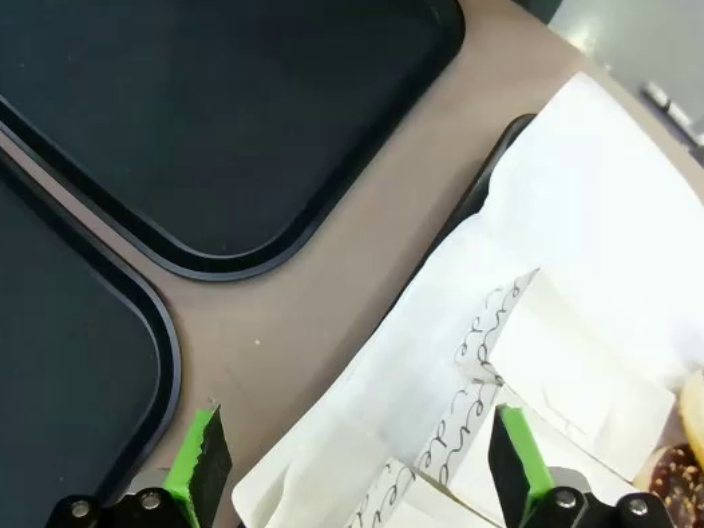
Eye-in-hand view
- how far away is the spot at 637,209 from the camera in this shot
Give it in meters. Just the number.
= 0.250
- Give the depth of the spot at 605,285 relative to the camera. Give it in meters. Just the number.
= 0.243
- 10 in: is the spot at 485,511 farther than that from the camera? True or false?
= false
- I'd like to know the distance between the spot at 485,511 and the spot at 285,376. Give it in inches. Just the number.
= 4.7
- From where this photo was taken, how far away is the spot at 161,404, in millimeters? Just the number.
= 226
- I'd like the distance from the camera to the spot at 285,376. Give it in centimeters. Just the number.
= 24.1
